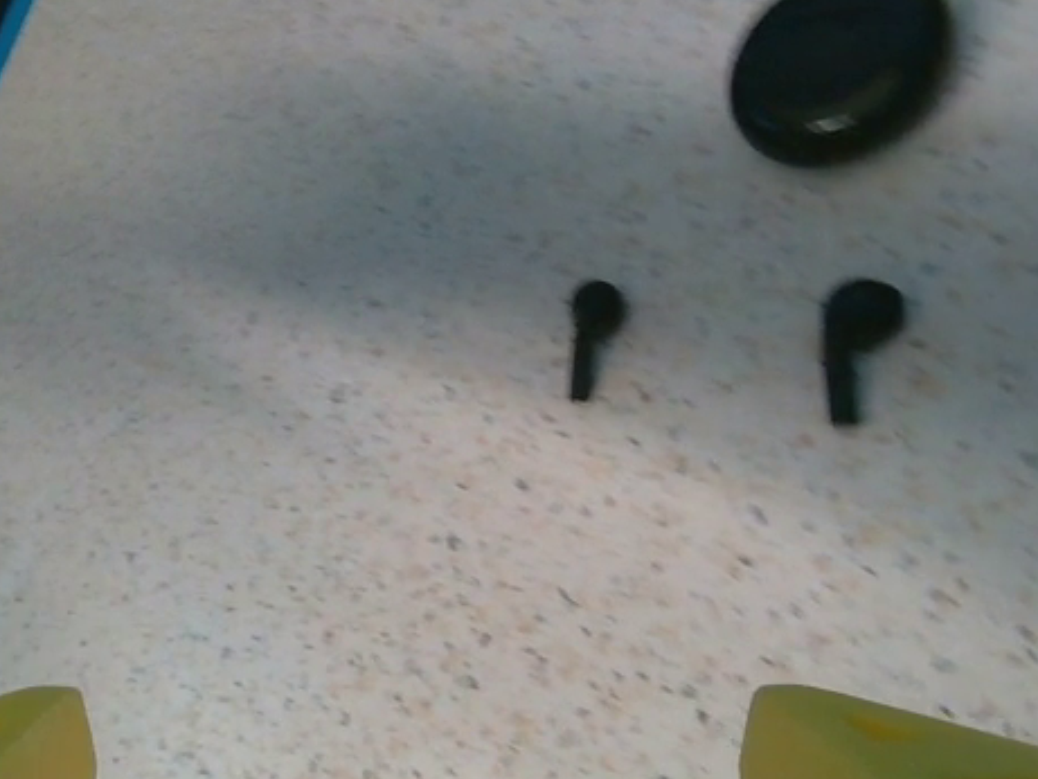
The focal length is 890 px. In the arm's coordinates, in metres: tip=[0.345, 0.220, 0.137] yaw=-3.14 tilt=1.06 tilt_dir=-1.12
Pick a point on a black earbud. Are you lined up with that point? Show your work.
Black earbud: pixel (861, 309)
Going straight down, the gripper lands at: (775, 770)
Gap right in the image ≈ 0.038 m
Gap up in the image ≈ 0.090 m
Image right, in the arm's axes = (cos(yaw), sin(yaw)) = (cos(-3.14), sin(-3.14)) = (-1.000, -0.002)
Image up, in the arm's axes = (-sin(yaw), cos(yaw)) = (0.002, -1.000)
Move = gap right * image right + gap up * image up = 0.038 * (-1.000, -0.002) + 0.090 * (0.002, -1.000) = (-0.038, -0.090) m
Goal = tip + move = (0.345, 0.220) + (-0.038, -0.090) = (0.307, 0.130) m
Distance to move = sqrt((-0.038)^2 + (-0.090)^2) = 0.098 m
Lined up (within 0.02 m)? 0.098 >= 0.02, so no
